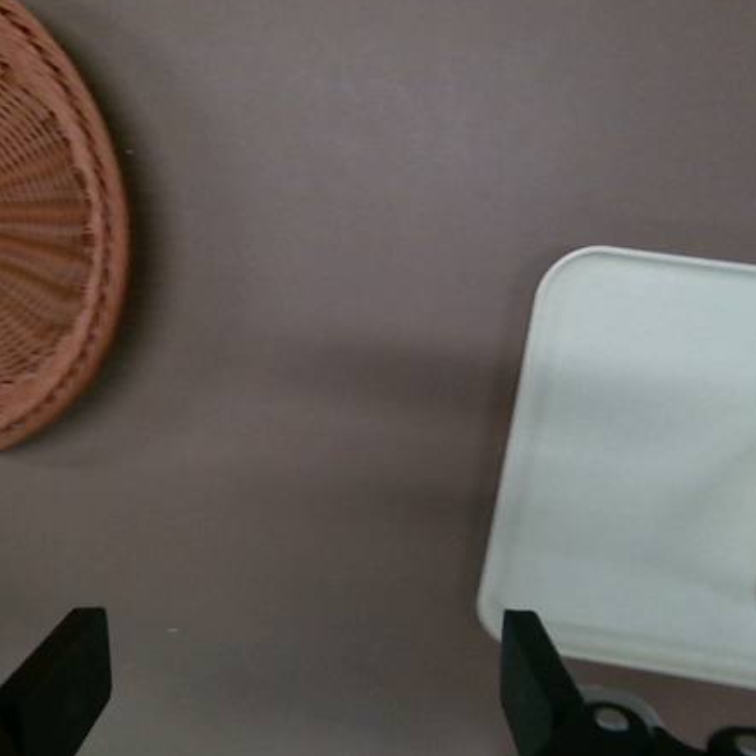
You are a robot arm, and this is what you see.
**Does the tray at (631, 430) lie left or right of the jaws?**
right

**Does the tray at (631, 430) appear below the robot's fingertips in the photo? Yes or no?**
no

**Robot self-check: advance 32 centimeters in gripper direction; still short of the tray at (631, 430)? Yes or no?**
no

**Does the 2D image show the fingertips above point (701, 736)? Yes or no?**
yes

